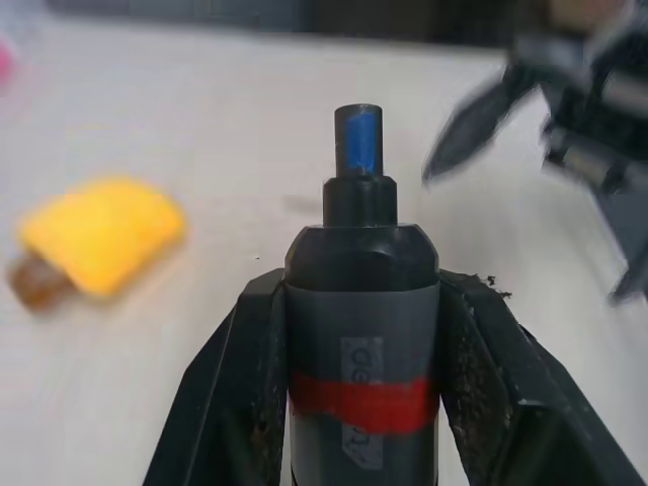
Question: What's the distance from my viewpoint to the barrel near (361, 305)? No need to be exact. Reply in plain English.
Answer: The barrel near (361, 305) lies at roughly 0.07 m from the camera.

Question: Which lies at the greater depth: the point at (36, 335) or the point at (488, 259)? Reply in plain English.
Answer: Between the point at (36, 335) and the point at (488, 259), the object deeper in the scene is the point at (488, 259).

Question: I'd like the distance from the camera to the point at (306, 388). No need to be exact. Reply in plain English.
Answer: The camera sees the point at (306, 388) at a depth of 0.08 m.

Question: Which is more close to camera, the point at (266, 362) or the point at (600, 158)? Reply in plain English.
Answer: When the point at (266, 362) and the point at (600, 158) are compared by distance to the camera, the closer is the point at (266, 362).

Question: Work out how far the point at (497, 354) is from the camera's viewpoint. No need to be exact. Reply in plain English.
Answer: The image puts the point at (497, 354) at a depth of 0.06 m.

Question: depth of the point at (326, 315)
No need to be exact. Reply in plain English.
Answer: The distance between the camera and the point at (326, 315) comes out to 0.08 m.

